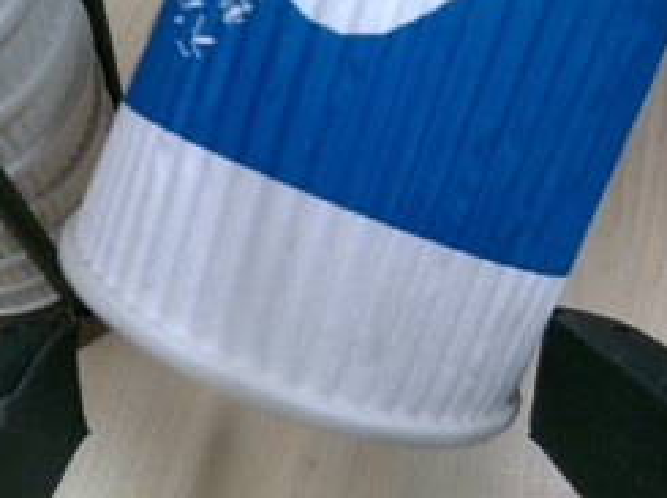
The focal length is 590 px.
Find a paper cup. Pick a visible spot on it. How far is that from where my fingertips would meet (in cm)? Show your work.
Where the fingertips would meet: pixel (301, 341), depth ~ 11.4 cm
Paper cup: pixel (325, 232), depth ~ 6.8 cm
Forward = object depth - fingertip depth = 6.8 - 11.4 = -4.6 cm
Right of the fingertips ~ -0.1 cm
Down from the fingertips ~ -1.5 cm
Total distance = sqrt(forward**2 + right**2 + down**2) = sqrt((-4.6)**2 + (-0.1)**2 + (-1.5)**2) = 4.8 cm
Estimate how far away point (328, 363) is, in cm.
7.2
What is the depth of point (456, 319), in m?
0.073
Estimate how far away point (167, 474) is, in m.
0.174
